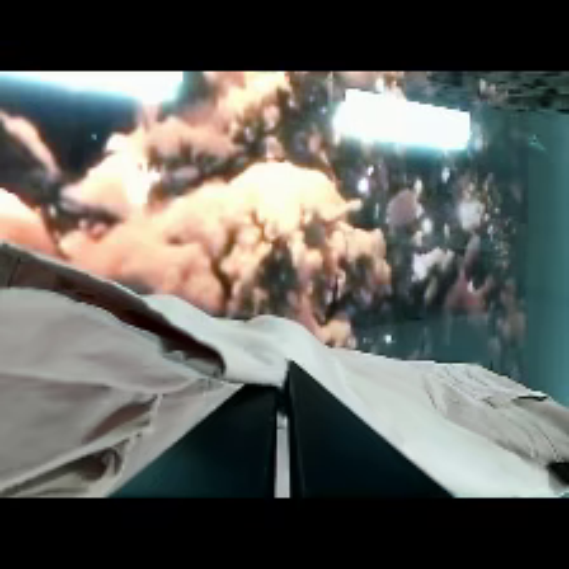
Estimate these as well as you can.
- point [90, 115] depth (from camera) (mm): 346
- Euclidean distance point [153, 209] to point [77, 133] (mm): 62
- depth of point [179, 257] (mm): 389
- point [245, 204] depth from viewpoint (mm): 417
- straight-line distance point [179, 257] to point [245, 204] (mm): 63
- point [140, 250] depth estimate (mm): 372
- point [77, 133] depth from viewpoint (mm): 342
